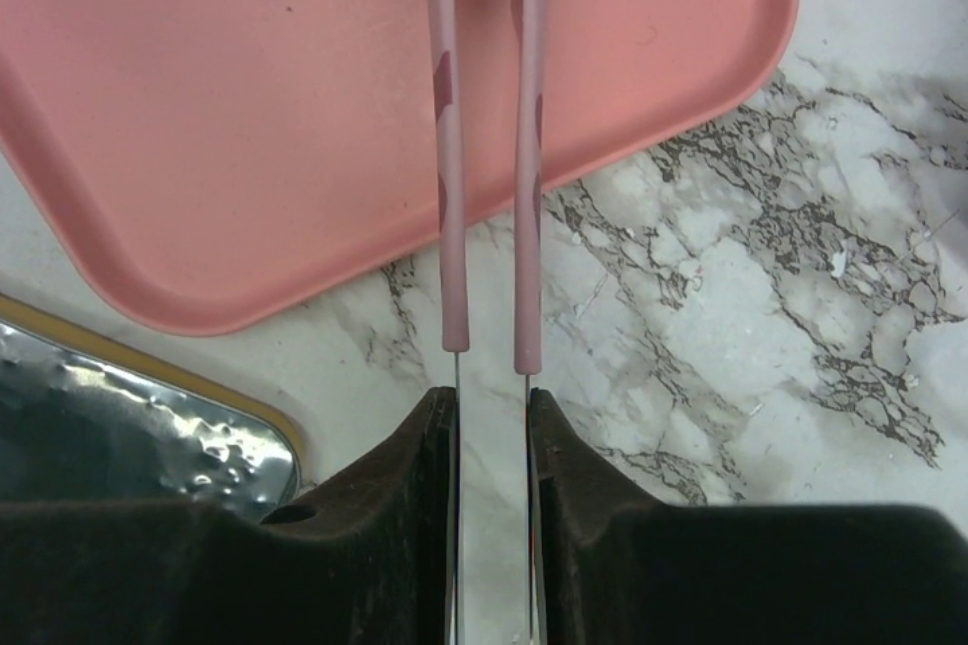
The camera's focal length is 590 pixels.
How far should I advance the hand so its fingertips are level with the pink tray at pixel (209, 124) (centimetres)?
7.1 centimetres
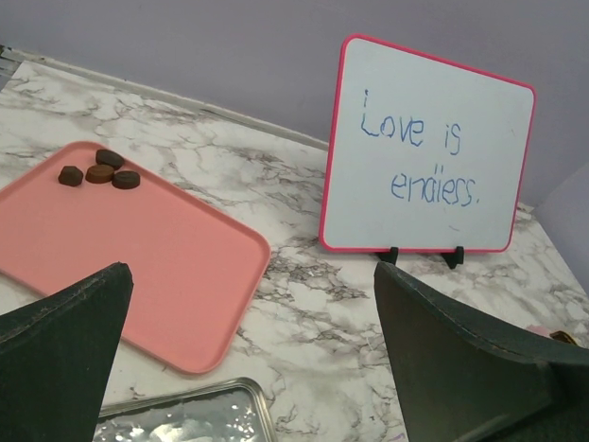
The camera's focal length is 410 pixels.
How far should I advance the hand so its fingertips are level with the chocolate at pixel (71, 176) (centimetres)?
28.3 centimetres
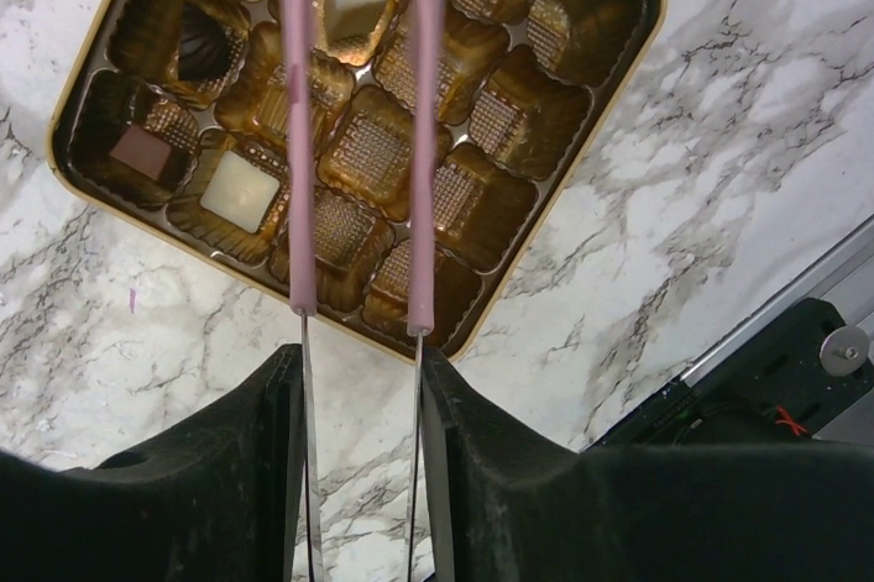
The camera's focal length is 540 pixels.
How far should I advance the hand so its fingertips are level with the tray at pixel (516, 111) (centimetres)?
14.6 centimetres
